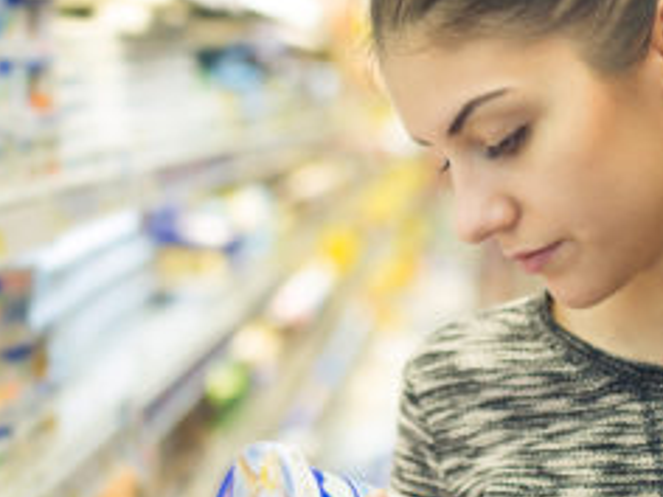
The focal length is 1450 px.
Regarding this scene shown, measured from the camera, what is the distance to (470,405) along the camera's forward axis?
1269mm

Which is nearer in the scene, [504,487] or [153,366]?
[504,487]

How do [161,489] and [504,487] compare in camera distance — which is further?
[161,489]

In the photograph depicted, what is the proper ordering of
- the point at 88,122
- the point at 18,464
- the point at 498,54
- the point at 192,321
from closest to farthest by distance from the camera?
the point at 498,54
the point at 18,464
the point at 88,122
the point at 192,321

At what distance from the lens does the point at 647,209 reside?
1082mm

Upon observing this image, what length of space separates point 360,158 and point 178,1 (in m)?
2.57

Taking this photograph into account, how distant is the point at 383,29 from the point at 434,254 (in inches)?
284

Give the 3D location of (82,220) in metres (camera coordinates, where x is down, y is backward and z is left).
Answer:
(-0.04, -1.98, 0.34)

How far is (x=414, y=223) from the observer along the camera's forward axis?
324 inches

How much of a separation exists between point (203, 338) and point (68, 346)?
371 mm

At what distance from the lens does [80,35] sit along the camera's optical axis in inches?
99.5

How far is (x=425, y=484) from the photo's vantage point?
4.30ft

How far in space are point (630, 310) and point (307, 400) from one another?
3.54 meters

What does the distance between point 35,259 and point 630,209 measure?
1.62 metres

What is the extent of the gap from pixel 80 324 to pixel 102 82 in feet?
1.49

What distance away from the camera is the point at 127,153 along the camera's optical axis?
8.04 ft

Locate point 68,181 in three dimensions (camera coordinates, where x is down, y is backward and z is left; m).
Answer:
(-0.09, -2.01, 0.36)

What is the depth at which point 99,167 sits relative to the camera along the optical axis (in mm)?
2242

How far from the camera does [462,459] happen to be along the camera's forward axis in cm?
127

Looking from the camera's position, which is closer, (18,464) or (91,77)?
(18,464)

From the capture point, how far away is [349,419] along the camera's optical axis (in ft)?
16.5

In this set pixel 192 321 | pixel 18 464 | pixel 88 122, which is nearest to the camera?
pixel 18 464

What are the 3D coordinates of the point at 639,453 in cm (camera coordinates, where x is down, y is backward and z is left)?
(17, -115, -25)
